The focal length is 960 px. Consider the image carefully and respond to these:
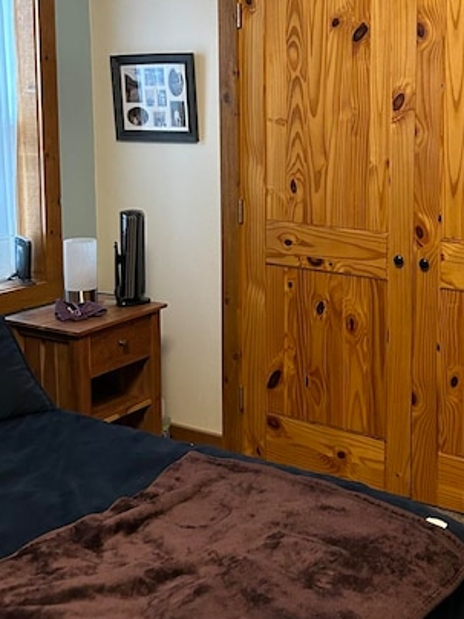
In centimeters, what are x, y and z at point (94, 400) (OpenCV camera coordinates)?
(-55, 36, 400)

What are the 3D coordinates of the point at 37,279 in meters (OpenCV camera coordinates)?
(-0.81, -0.13, 4.15)

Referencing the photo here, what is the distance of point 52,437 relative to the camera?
296cm

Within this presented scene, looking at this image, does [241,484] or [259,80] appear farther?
[259,80]

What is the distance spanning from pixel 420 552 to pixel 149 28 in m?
2.61

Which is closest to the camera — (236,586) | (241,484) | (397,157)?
(236,586)

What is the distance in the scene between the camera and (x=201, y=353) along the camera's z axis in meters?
4.19

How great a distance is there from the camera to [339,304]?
147 inches

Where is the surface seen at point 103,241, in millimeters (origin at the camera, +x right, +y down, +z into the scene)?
(-575, -312, 4409)

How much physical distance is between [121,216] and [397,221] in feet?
3.91

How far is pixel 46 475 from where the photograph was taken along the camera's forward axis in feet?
8.91

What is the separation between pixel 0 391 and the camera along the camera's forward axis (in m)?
3.07

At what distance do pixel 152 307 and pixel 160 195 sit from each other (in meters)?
0.51

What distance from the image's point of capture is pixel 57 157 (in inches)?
161

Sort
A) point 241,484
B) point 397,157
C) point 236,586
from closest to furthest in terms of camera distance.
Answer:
1. point 236,586
2. point 241,484
3. point 397,157

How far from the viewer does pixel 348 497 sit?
245cm

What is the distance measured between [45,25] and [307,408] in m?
1.89

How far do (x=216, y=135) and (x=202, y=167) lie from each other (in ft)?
0.51

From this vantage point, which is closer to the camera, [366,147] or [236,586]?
[236,586]

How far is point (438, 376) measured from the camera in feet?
11.6

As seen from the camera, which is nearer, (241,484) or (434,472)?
(241,484)

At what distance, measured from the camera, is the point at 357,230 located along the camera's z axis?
11.9 ft

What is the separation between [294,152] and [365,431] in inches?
44.0
